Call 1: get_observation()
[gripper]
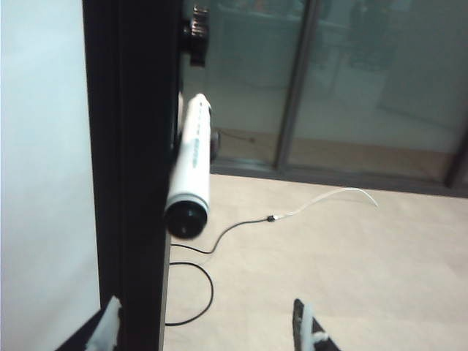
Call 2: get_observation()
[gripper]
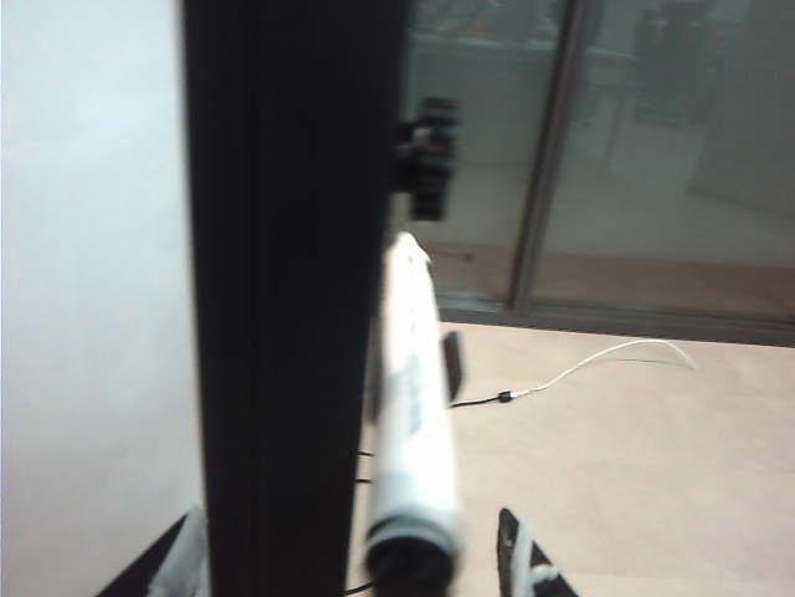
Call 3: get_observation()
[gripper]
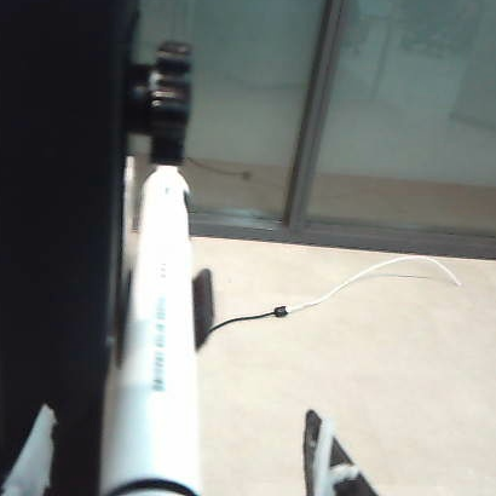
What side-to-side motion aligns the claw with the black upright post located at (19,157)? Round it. left 1 inch
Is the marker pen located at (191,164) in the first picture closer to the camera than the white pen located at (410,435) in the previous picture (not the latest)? no
